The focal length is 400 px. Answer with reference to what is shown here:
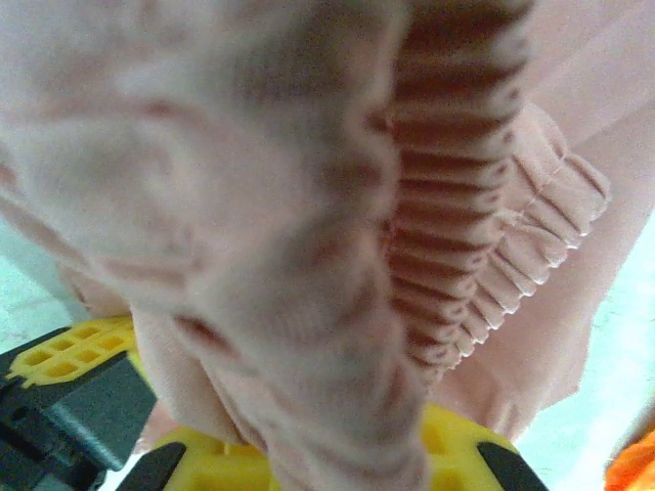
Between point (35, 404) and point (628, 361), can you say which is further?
point (628, 361)

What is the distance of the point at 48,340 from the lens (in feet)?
0.62

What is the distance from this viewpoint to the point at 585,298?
0.768 ft

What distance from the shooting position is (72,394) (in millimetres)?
155

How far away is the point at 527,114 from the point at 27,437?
0.25 metres

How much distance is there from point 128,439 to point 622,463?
1.157ft

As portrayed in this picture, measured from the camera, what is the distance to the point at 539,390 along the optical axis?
25.8 centimetres

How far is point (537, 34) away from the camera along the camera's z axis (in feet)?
0.57

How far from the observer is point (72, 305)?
21.6 centimetres

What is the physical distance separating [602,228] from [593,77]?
0.08 meters

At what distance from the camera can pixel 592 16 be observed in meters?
0.17

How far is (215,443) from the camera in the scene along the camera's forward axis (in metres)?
0.06

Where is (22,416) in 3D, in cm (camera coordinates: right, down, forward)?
(-11.4, 6.4, 15.1)

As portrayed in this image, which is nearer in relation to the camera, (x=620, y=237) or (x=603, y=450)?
(x=620, y=237)

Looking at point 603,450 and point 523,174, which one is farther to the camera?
point 603,450

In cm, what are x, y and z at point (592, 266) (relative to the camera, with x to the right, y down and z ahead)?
(15.3, 1.1, 22.7)

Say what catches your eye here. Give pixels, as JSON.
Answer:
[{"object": "gathered waistband", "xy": [450, 205]}]

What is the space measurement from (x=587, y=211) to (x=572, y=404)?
0.509ft
